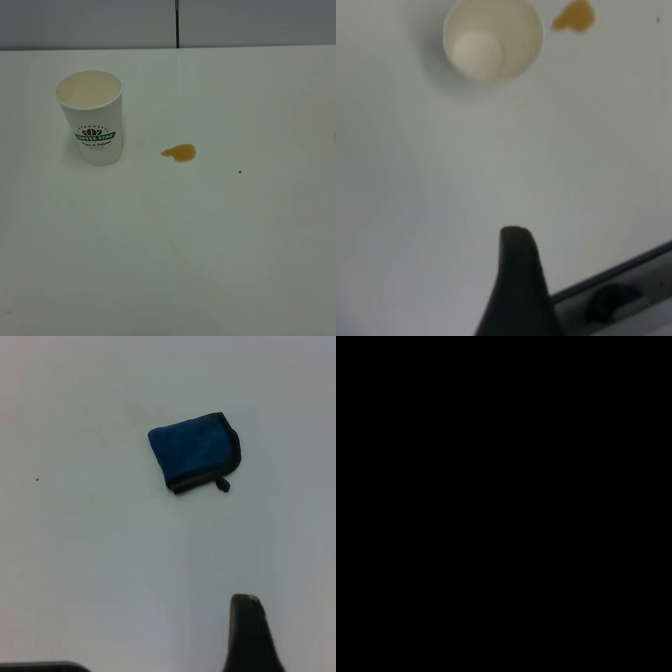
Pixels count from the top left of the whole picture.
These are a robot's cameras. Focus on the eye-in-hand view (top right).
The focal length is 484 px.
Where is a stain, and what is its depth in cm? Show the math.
Pixel: (574, 16)
Endpoints: (563, 9), (587, 29)
Size in pixels = √((587 - 563)² + (29 - 9)²) = 31 px
Real size ≈ 3.6 cm
Depth = focal length × real size / size in pixels = 484 × 3.6 / 31 = 56.2 cm
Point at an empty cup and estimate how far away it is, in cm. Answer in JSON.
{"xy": [491, 36], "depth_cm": 55.0}
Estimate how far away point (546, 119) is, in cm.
55.7
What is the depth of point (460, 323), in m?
0.550
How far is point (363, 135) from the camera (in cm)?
54.5
